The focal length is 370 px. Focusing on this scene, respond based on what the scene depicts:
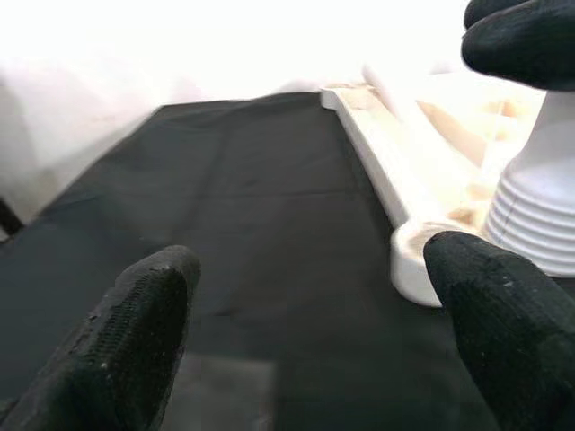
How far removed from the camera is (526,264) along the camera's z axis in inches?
2.88

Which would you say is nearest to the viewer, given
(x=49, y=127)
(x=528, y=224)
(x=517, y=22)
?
(x=517, y=22)

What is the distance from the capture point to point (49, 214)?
0.419 m

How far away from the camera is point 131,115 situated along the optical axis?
2.516 ft

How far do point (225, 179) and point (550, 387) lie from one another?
0.425 metres

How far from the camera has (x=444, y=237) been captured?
0.314ft

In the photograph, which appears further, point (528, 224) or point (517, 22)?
point (528, 224)

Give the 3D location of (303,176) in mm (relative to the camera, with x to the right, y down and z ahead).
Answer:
(14, -47, 442)

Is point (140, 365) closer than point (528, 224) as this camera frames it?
Yes

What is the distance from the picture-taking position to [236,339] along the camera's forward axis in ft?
0.856

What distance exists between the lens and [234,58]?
0.685m

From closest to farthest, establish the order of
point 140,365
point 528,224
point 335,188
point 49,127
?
1. point 140,365
2. point 528,224
3. point 335,188
4. point 49,127

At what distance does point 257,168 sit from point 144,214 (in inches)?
5.85

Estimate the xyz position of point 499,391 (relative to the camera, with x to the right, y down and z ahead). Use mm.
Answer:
(40, 33, 69)

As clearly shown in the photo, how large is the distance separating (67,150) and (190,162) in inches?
19.60

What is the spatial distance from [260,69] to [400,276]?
56.3 centimetres

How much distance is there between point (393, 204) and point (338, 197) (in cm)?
7.7

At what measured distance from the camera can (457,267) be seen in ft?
0.270

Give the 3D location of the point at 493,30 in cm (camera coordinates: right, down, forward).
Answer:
(5.2, -4.8, 9.4)

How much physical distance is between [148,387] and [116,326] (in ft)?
0.046

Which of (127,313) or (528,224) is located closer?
(127,313)

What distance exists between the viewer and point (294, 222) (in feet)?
1.211

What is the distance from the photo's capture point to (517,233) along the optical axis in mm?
213
